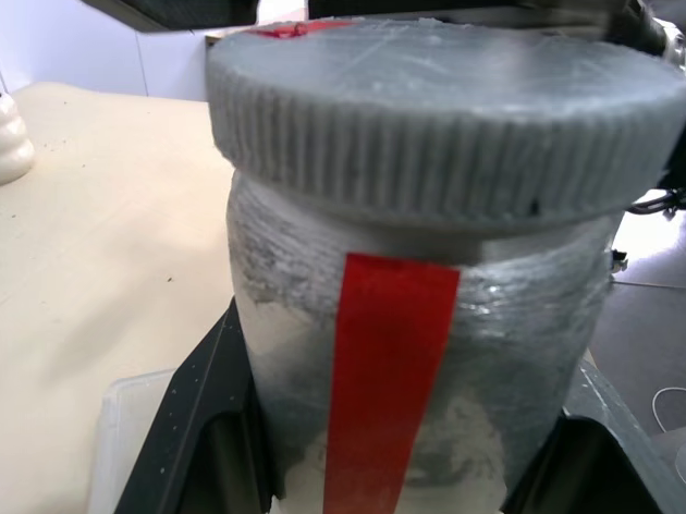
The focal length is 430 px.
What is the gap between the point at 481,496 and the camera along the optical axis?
61 millimetres

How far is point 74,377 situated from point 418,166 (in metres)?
0.273

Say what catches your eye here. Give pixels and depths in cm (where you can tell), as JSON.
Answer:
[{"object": "grey ribbed lid", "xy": [448, 115], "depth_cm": 4.5}, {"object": "jar", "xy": [430, 354]}]

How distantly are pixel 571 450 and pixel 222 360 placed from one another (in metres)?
0.052

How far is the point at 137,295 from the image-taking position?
30.1 centimetres

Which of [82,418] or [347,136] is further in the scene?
[82,418]

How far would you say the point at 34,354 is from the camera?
259 millimetres

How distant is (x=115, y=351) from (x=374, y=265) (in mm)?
261

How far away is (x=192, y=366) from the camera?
0.214 ft

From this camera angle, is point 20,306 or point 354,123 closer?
point 354,123

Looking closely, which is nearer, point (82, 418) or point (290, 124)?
point (290, 124)

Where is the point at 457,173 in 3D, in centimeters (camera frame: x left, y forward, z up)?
(-1.3, 4.8, 0.9)

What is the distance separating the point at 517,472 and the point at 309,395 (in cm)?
3.3

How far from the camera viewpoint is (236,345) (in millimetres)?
67

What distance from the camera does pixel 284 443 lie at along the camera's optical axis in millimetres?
62

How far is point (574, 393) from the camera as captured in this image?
6.1 cm

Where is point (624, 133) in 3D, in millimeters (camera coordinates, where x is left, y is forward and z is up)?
(-32, 48, 14)

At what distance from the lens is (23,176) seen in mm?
427
